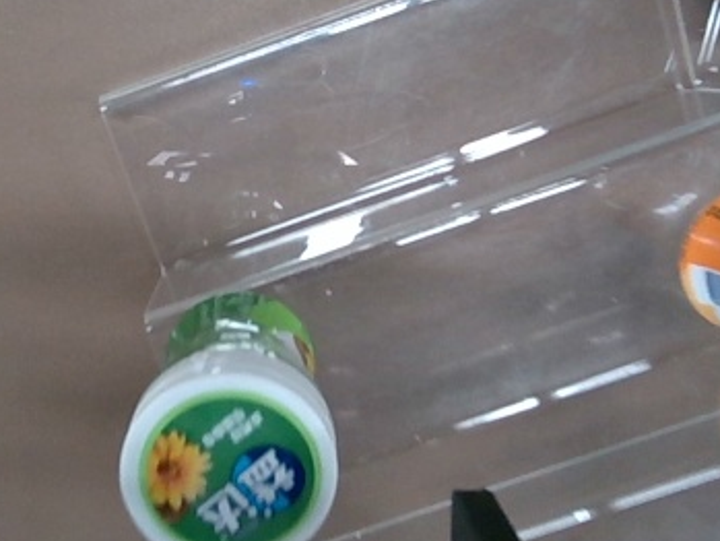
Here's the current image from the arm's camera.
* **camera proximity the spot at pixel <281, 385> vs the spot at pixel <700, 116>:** The spot at pixel <281, 385>
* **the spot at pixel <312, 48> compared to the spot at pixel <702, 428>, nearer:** The spot at pixel <312, 48>
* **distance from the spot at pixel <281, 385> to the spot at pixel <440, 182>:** 185 millimetres
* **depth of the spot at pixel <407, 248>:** 367 millimetres
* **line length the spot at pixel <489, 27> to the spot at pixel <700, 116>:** 100 millimetres
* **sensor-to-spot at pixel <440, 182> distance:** 361 millimetres
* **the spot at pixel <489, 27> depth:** 350 millimetres
